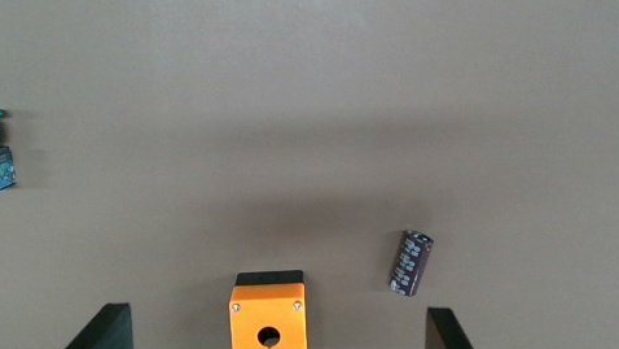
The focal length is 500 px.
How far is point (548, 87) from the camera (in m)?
0.51
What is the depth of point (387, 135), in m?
0.52
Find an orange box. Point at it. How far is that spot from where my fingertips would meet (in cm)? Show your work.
Where the fingertips would meet: pixel (283, 319), depth ≈ 16.4 cm
Orange box: pixel (268, 330), depth ≈ 49.7 cm
Forward = object depth - fingertip depth = 49.7 - 16.4 = 33.3 cm
Right of the fingertips ≈ -3.7 cm
Down from the fingertips ≈ 13.2 cm
Total distance = sqrt(forward^2 + right^2 + down^2) = sqrt(33.3^2 + (-3.7)^2 + 13.2^2) = 36.0 cm
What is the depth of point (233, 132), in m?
0.51
